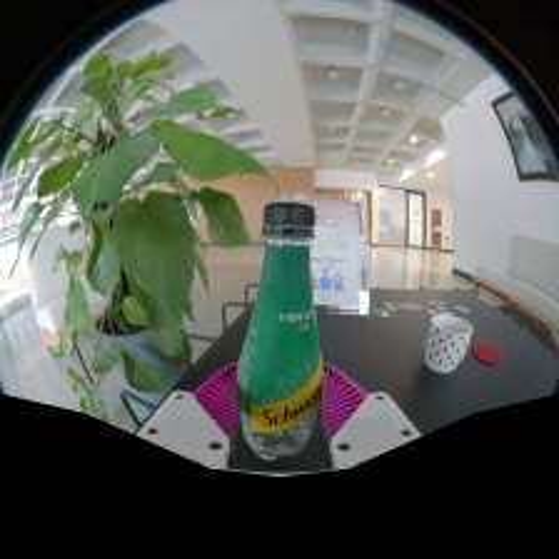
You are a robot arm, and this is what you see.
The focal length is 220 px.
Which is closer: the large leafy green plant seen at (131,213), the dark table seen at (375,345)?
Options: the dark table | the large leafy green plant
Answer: the large leafy green plant
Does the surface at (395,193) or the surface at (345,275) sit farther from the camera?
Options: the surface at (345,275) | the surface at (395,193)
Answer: the surface at (395,193)
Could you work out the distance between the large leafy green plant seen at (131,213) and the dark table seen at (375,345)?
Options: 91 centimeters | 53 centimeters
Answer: 53 centimeters
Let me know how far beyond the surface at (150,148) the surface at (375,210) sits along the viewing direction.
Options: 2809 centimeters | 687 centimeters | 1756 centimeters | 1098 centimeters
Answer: 687 centimeters
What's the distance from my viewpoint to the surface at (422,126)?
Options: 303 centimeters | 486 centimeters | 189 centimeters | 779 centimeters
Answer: 303 centimeters
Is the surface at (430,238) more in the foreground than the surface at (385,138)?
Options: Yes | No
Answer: No
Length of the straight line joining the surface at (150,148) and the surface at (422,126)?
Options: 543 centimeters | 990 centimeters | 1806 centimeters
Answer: 543 centimeters
